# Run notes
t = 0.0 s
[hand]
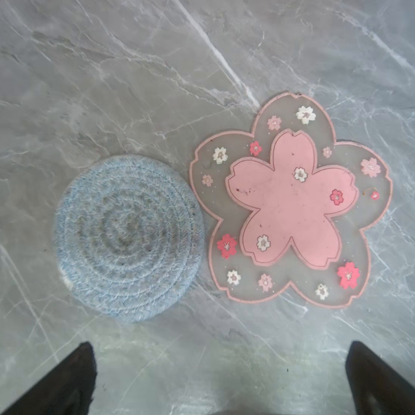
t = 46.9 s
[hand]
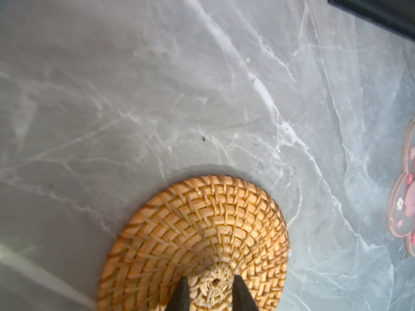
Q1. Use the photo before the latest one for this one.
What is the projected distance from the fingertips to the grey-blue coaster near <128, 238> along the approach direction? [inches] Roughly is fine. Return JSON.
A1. {"estimate_in": 4}

